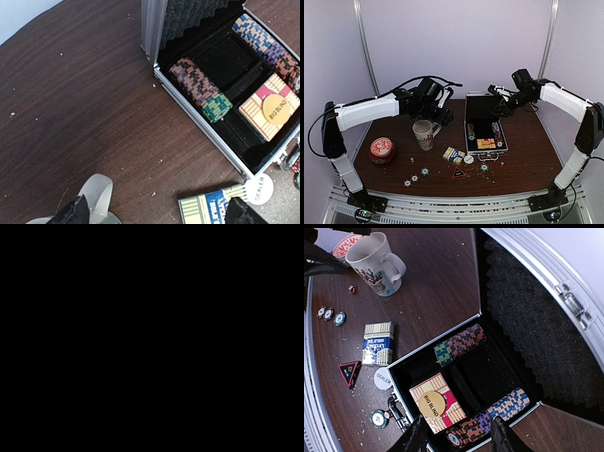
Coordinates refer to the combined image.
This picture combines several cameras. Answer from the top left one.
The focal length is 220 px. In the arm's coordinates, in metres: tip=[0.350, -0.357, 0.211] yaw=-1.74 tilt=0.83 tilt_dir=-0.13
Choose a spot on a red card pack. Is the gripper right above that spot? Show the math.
Red card pack: at (262, 114)
Going straight down, the gripper lands at: (163, 193)
Offset right in the image ≈ 0.141 m
Offset up in the image ≈ 0.102 m
Image right, in the arm's axes = (cos(yaw), sin(yaw)) = (cos(-1.74), sin(-1.74)) = (-0.168, -0.986)
Image up, in the arm's axes = (-sin(yaw), cos(yaw)) = (0.986, -0.168)
Move = offset right × image right + offset up × image up = 0.141 × (-0.168, -0.986) + 0.102 × (0.986, -0.168) = (0.077, -0.156) m
Goal = tip + move = (0.350, -0.357) + (0.077, -0.156) = (0.427, -0.513) m
Length of the move = √(0.077² + (-0.156)²) = 0.174 m
Lined up (within 0.02 m)? 0.174 ≥ 0.02, so no
